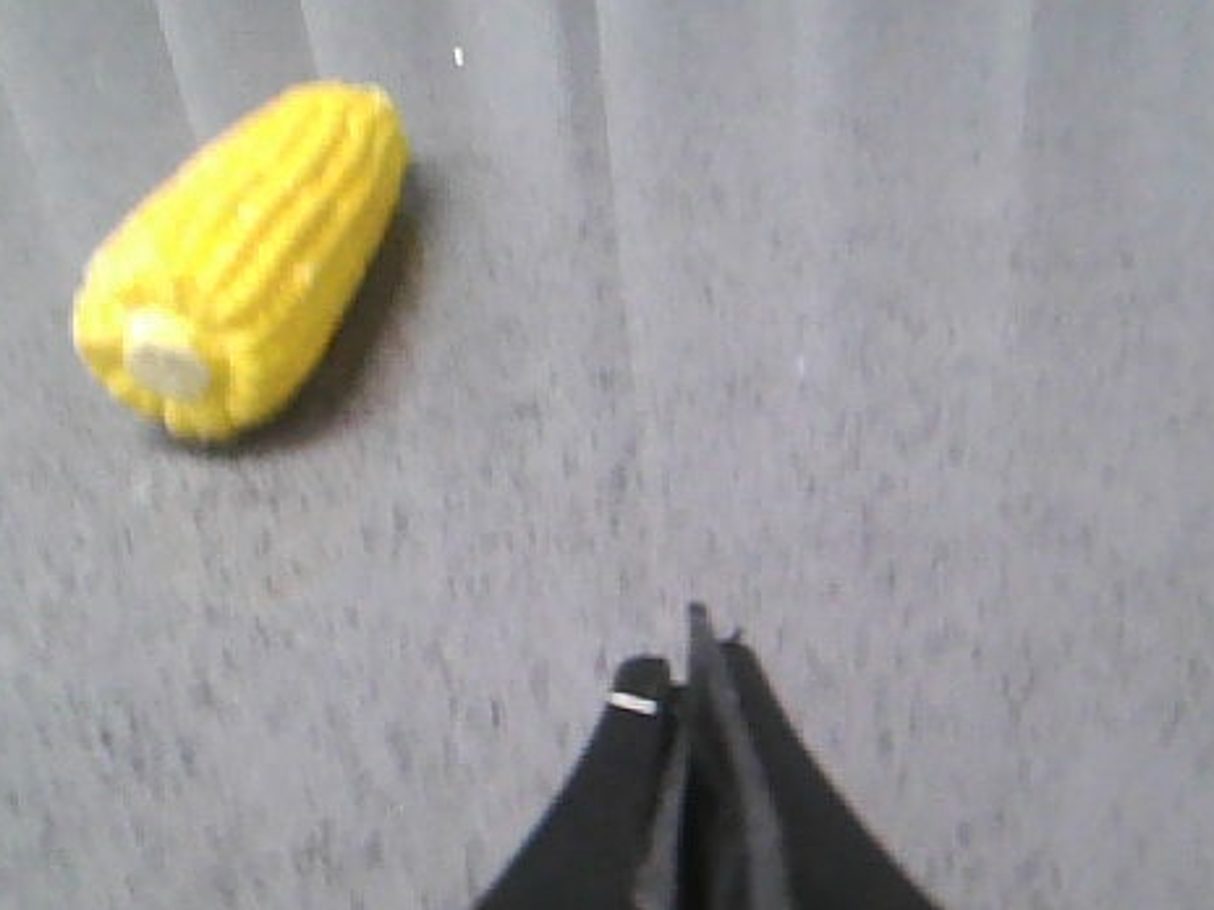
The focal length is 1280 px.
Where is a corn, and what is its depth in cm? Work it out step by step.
Pixel: (215, 296)
Edge pixels: (162, 183), (342, 309)
Span in the image = sqrt((342 - 162)^2 + (309 - 183)^2) = 220 px
Real span: about 5.1 cm
Depth = focal length * real span / span in the image = 1280 * 5.1 / 220 = 29.7 cm
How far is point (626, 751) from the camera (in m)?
0.093
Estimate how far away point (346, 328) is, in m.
0.342
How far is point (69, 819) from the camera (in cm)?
20.4
